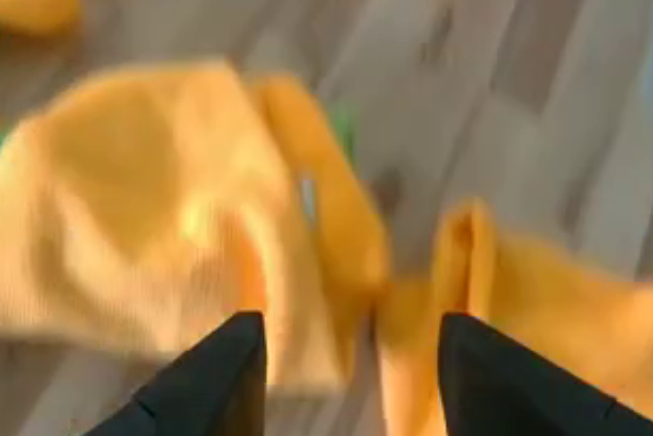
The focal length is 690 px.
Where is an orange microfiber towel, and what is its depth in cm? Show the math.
Position in the image: (167, 208)
Edges: (107, 350), (152, 67)
Apparent size = √((152 − 107)² + (350 − 67)²) = 287 px
Real size ≈ 13.9 cm
Distance = focal length × real size / apparent size = 690 × 13.9 / 287 = 33.4 cm
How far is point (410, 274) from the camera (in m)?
0.384
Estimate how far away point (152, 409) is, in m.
0.072
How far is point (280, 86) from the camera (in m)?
0.357
